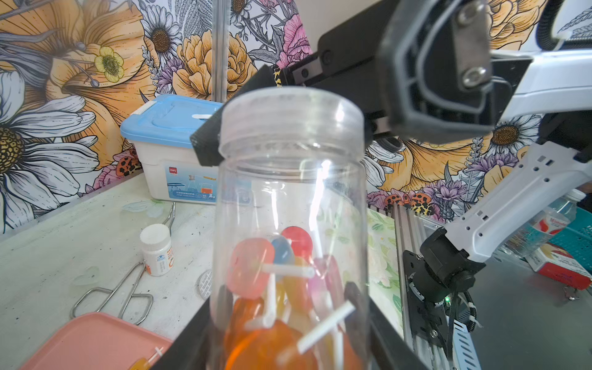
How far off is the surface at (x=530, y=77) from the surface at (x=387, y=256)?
approximately 43.4 cm
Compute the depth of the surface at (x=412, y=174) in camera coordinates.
approximately 66.6 cm
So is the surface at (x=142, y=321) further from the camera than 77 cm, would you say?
no
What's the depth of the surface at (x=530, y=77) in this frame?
approximately 18.5 cm
